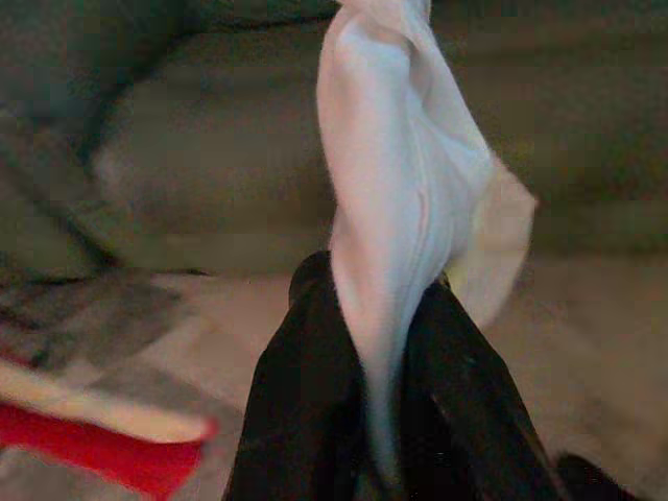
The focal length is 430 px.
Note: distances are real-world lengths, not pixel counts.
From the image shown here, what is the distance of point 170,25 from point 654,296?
1.145 meters

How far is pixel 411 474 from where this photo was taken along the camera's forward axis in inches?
2.38

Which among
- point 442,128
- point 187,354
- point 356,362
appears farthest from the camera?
point 187,354

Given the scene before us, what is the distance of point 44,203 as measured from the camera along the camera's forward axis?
2.603 feet

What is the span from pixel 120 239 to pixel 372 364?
85.8cm

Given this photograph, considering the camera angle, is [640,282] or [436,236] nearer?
[436,236]

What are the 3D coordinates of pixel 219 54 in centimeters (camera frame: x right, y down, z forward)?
(-22.0, -37.7, 79.8)

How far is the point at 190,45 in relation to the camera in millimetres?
847

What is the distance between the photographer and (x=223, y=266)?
2.727 feet

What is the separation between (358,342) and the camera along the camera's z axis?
0.061 m

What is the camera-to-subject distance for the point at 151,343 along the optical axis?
87.7 centimetres

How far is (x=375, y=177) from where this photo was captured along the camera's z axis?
6.5 centimetres

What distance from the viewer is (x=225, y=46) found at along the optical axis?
823mm

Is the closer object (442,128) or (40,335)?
(442,128)

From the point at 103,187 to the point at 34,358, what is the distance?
450 mm

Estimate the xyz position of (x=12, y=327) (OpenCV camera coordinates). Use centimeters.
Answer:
(-69.7, 16.2, 90.4)

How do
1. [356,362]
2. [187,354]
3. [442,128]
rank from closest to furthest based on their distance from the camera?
[356,362], [442,128], [187,354]

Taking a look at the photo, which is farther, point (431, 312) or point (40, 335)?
point (40, 335)

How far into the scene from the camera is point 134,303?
0.946 meters

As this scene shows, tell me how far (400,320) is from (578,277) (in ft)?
3.180

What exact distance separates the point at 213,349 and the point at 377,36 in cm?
85.0

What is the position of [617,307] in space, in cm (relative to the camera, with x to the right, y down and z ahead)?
(57.7, 11.3, 85.1)

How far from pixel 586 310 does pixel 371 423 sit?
94.4 cm
